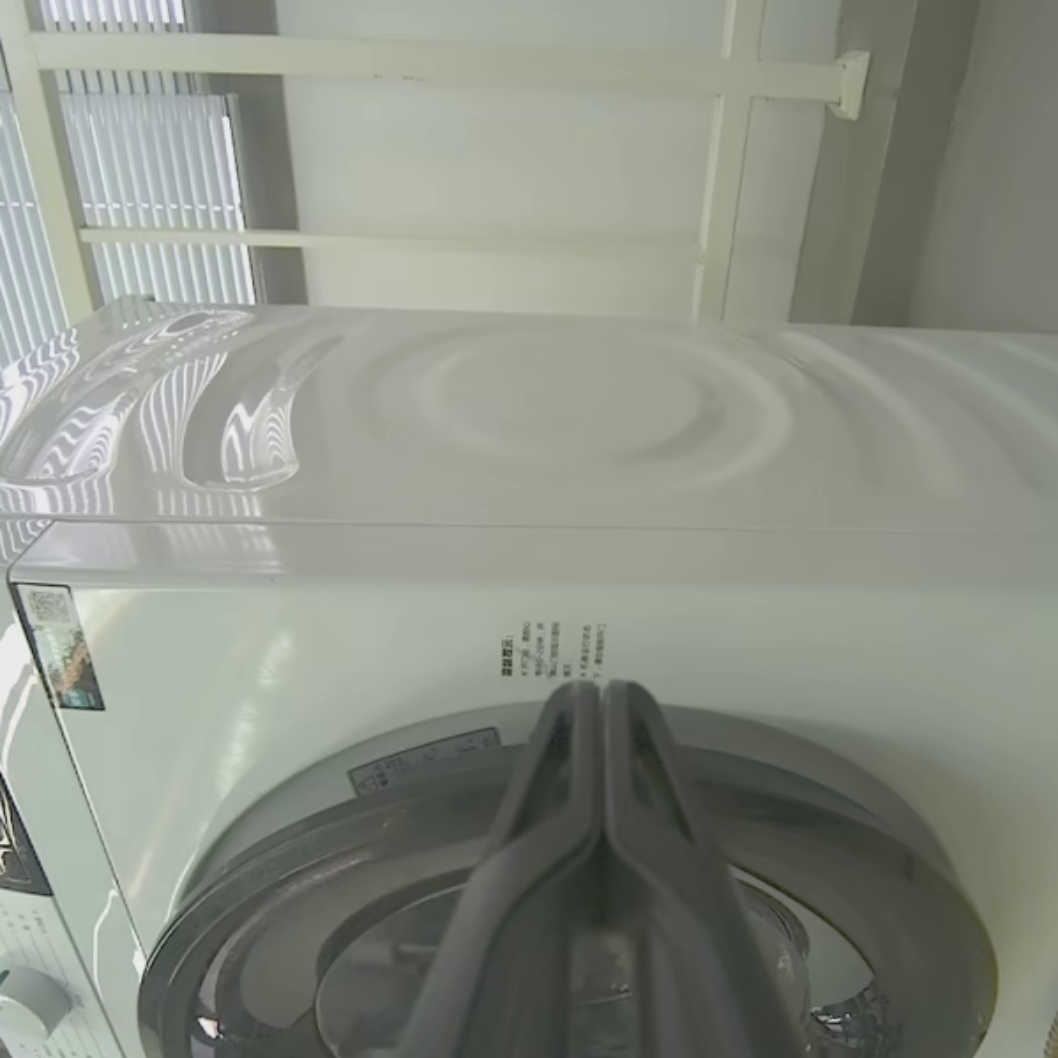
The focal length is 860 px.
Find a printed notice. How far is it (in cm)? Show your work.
Pixel: (559, 649)
Edge pixels: (500, 649), (606, 649)
Size in pixels = 606 − 500 = 106 px
Actual size ≈ 4.5 cm
Depth = focal length × actual size ÷ size in pixels = 860 × 4.5 ÷ 106 = 36.5 cm
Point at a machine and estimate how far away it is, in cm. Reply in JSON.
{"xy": [191, 608], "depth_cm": 34.9}
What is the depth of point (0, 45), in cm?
97.5
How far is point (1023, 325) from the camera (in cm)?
79.9
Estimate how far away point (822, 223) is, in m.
1.067
